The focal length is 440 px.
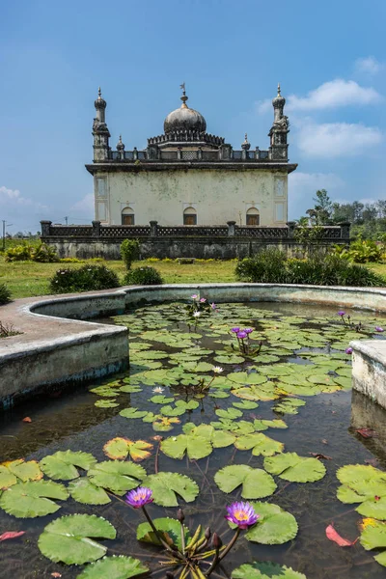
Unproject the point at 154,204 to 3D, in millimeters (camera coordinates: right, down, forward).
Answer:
(-2091, -4684, 24094)

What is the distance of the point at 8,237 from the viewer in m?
35.9

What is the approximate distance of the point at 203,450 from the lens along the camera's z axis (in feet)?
7.92

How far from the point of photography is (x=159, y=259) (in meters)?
18.4

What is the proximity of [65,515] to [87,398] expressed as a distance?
4.98 ft

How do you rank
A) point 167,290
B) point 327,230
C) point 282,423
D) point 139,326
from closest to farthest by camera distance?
point 282,423 → point 139,326 → point 167,290 → point 327,230

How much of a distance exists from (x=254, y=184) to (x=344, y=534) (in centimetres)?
2326

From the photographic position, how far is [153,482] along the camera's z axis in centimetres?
209

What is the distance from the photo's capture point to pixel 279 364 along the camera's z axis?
414cm

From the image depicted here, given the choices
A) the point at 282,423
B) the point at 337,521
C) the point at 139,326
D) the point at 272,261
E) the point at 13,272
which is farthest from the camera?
the point at 13,272

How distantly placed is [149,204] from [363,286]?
1655 centimetres

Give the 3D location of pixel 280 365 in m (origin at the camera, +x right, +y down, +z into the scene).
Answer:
(0.81, 0.71, 4.09)

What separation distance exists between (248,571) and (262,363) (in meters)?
2.72

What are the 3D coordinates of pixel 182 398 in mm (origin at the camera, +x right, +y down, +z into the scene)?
(-76, 810, 3279)

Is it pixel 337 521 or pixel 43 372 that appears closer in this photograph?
pixel 337 521

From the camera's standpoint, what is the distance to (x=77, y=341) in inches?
138

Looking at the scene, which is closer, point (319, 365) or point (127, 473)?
point (127, 473)

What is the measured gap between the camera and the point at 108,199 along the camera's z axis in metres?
23.9

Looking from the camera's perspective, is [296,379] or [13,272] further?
[13,272]

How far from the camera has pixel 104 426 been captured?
9.31ft

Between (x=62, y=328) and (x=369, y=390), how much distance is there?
269 cm

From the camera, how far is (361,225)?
61.6 m

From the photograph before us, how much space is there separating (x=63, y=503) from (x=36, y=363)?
55.6 inches
